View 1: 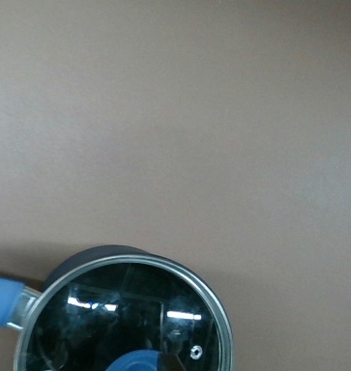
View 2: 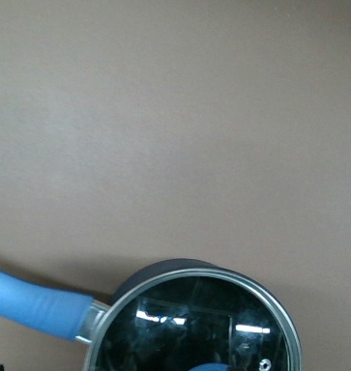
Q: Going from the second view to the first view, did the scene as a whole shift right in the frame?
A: No
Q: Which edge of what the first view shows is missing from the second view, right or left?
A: Right
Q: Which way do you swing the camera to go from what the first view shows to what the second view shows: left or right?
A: Left
